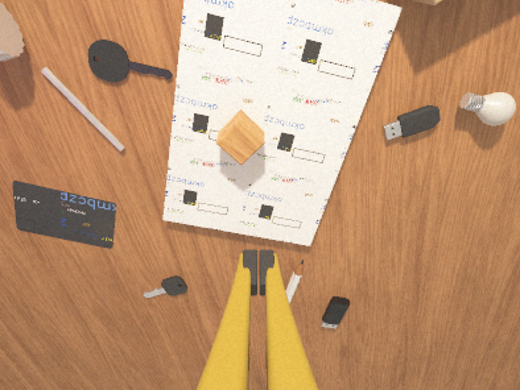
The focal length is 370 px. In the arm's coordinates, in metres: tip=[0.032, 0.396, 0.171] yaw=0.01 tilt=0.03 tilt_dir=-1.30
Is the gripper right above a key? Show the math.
Key: at (118, 62)
Going straight down, the gripper lands at: (258, 149)
Error right in the image ≈ -0.098 m
Error up in the image ≈ 0.052 m
Image right, in the arm's axes = (cos(yaw), sin(yaw)) = (cos(0.01), sin(0.01)) = (1.000, 0.010)
Image up, in the arm's axes = (-sin(yaw), cos(yaw)) = (-0.010, 1.000)
Move = error right × image right + error up × image up = -0.098 × (1.000, 0.010) + 0.052 × (-0.010, 1.000) = (-0.099, 0.051) m
Goal = tip + move = (0.032, 0.396) + (-0.099, 0.051) = (-0.067, 0.447) m
Length of the move = √((-0.099)² + 0.051²) = 0.111 m
Lined up (within 0.02 m)? 0.111 ≥ 0.02, so no
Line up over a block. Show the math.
Block: at (240, 137)
Going straight down, the gripper lands at: (258, 149)
Error right in the image ≈ -0.012 m
Error up in the image ≈ 0.009 m
Image right, in the arm's axes = (cos(yaw), sin(yaw)) = (cos(0.01), sin(0.01)) = (1.000, 0.010)
Image up, in the arm's axes = (-sin(yaw), cos(yaw)) = (-0.010, 1.000)
Move = error right × image right + error up × image up = -0.012 × (1.000, 0.010) + 0.009 × (-0.010, 1.000) = (-0.012, 0.009) m
Goal = tip + move = (0.032, 0.396) + (-0.012, 0.009) = (0.020, 0.405) m
Length of the move = √((-0.012)² + 0.009²) = 0.015 m
Lined up before the move (within 0.02 m)? 0.015 < 0.02, so yes
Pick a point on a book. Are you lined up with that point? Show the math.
Book: at (284, 86)
Going straight down, the gripper lands at: (258, 149)
Error right in the image ≈ 0.019 m
Error up in the image ≈ 0.039 m
Image right, in the arm's axes = (cos(yaw), sin(yaw)) = (cos(0.01), sin(0.01)) = (1.000, 0.010)
Image up, in the arm's axes = (-sin(yaw), cos(yaw)) = (-0.010, 1.000)
Move = error right × image right + error up × image up = 0.019 × (1.000, 0.010) + 0.039 × (-0.010, 1.000) = (0.019, 0.039) m
Goal = tip + move = (0.032, 0.396) + (0.019, 0.039) = (0.051, 0.435) m
Length of the move = √(0.019² + 0.039²) = 0.043 m
Lined up (within 0.02 m)? 0.043 ≥ 0.02, so no
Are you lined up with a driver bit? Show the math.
Driver bit: at (82, 108)
Going straight down, the gripper lands at: (258, 149)
Error right in the image ≈ -0.131 m
Error up in the image ≈ 0.019 m
Image right, in the arm's axes = (cos(yaw), sin(yaw)) = (cos(0.01), sin(0.01)) = (1.000, 0.010)
Image up, in the arm's axes = (-sin(yaw), cos(yaw)) = (-0.010, 1.000)
Move = error right × image right + error up × image up = -0.131 × (1.000, 0.010) + 0.019 × (-0.010, 1.000) = (-0.131, 0.018) m
Goal = tip + move = (0.032, 0.396) + (-0.131, 0.018) = (-0.099, 0.414) m
Length of the move = √((-0.131)² + 0.018²) = 0.132 m
Lined up (within 0.02 m)? 0.132 ≥ 0.02, so no
